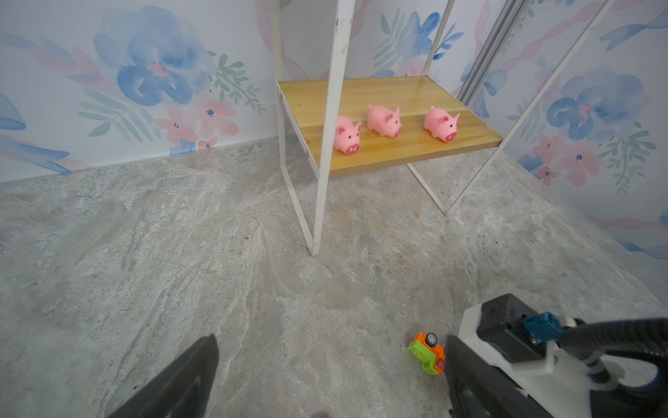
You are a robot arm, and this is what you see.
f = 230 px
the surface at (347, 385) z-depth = 11 inches
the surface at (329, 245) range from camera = 15 inches
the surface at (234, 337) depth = 11 inches
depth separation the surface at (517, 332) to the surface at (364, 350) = 6 inches
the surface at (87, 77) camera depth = 14 inches
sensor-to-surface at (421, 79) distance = 17 inches
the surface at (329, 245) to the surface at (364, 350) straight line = 6 inches
